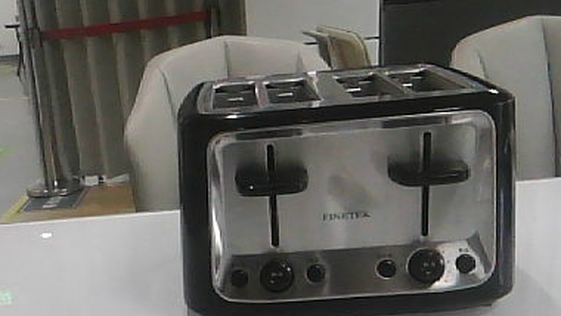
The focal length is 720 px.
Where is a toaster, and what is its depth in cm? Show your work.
Location: (347, 192)
Edges: (180, 198), (513, 185)
Apparent size = √((513 − 180)² + (198 − 185)²) = 333 px
True size ≈ 25.0 cm
Depth = focal length × true size / apparent size = 720 × 25.0 / 333 = 54.1 cm
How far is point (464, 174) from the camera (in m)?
0.523
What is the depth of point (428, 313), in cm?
59.0
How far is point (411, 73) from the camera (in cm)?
68.7
